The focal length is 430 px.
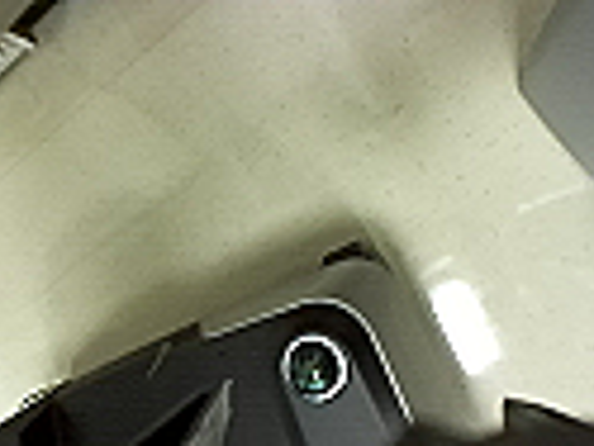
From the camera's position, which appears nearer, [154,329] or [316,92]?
[316,92]

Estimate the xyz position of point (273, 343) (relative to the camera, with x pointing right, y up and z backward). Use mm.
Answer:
(-19, -97, -343)

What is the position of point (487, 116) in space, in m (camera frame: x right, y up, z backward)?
(0.247, 0.140, -0.556)

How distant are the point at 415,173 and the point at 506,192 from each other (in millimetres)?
116

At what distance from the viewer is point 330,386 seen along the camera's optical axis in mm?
323

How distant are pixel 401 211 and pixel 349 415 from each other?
0.33 meters

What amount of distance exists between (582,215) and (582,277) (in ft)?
0.25

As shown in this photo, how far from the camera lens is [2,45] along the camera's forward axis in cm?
63.2

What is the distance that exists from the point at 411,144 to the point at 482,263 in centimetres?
18.4

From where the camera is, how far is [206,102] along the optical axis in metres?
0.68

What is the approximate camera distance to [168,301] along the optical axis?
2.365 ft

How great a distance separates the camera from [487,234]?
21.99 inches

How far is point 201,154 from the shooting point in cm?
68.3

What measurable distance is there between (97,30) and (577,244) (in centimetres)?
81.3

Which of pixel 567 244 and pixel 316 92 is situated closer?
pixel 567 244

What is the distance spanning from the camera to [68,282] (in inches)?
31.30

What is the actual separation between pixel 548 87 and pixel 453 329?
0.32 metres

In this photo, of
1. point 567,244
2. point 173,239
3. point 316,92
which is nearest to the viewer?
point 567,244

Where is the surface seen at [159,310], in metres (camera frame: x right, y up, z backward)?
(-0.234, -0.149, -0.727)

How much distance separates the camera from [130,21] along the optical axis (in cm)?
71.9

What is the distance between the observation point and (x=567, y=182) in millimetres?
530

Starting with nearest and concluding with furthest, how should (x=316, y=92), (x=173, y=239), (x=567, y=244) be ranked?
1. (x=567, y=244)
2. (x=316, y=92)
3. (x=173, y=239)

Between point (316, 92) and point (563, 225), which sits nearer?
point (563, 225)
